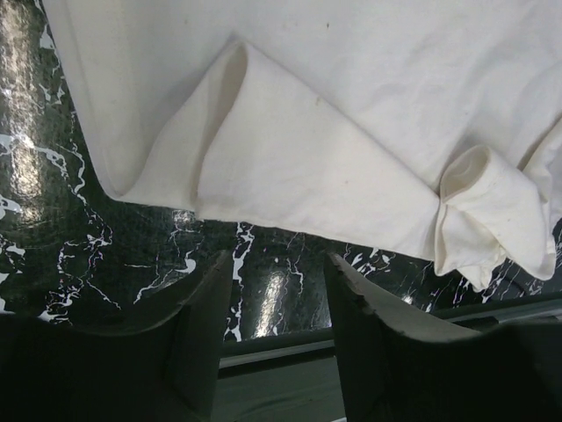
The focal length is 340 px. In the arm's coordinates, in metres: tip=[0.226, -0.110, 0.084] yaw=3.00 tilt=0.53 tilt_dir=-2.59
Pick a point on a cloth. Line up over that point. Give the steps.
Cloth: at (391, 125)
Where the gripper would land: (234, 197)
Error right in the picture ≈ 0.116 m
Error up in the picture ≈ 0.027 m
Picture right, in the arm's axes = (cos(yaw), sin(yaw)) = (cos(3.00), sin(3.00)) = (-0.990, 0.141)
Picture up, in the arm's axes = (-sin(yaw), cos(yaw)) = (-0.141, -0.990)
Move = error right * picture right + error up * picture up = 0.116 * (-0.990, 0.141) + 0.027 * (-0.141, -0.990) = (-0.119, -0.010) m
Goal = tip + move = (0.226, -0.110) + (-0.119, -0.010) = (0.107, -0.120) m
Length of the move = sqrt((-0.119)^2 + (-0.010)^2) = 0.119 m
Lined up already (within 0.02 m)? 0.119 >= 0.02, so no
